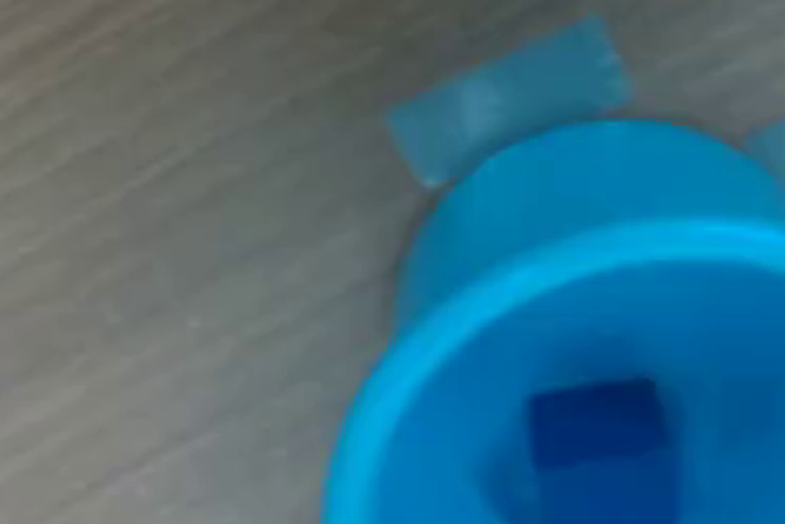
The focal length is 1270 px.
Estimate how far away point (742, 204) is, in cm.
19.4
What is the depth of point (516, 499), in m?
0.261
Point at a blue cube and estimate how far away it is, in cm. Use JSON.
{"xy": [601, 447], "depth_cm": 24.3}
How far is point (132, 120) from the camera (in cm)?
23.8
